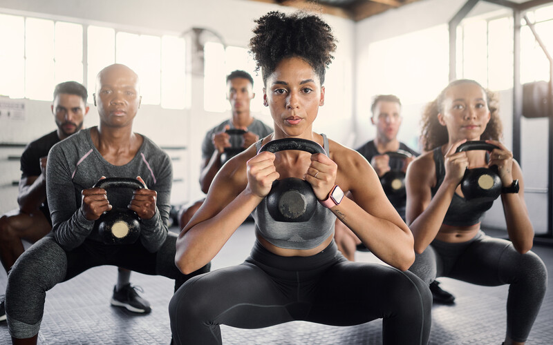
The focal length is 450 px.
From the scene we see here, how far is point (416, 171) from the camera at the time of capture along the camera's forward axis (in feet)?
6.82

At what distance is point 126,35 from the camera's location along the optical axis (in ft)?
21.1

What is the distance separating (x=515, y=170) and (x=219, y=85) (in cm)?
576

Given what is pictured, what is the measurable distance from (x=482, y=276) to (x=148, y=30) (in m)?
5.93

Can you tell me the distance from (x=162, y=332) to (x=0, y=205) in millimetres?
4464

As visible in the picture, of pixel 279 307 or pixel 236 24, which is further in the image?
pixel 236 24

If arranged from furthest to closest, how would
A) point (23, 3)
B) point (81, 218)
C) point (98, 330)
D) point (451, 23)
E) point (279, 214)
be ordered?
1. point (23, 3)
2. point (451, 23)
3. point (98, 330)
4. point (81, 218)
5. point (279, 214)

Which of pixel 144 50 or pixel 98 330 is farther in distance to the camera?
pixel 144 50

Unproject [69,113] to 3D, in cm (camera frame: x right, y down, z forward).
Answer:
(-133, -38, 289)

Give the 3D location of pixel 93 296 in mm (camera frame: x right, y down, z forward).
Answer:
(-1134, 770, 2791)

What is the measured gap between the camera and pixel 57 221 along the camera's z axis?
183 cm

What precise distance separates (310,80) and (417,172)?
848 mm

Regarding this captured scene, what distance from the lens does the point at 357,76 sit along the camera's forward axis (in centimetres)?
863

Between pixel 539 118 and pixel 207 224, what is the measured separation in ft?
15.2

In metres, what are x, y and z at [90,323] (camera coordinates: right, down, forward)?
(-0.95, 0.77, 2.30)

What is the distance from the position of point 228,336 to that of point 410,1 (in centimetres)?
685

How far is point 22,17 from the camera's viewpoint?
572cm

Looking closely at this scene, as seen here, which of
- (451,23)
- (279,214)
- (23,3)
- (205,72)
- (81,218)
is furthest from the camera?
(205,72)

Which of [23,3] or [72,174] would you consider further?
[23,3]

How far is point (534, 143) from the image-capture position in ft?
17.7

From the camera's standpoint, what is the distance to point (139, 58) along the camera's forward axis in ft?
21.6

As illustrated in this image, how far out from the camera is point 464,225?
209cm

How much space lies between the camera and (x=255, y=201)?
51.5 inches
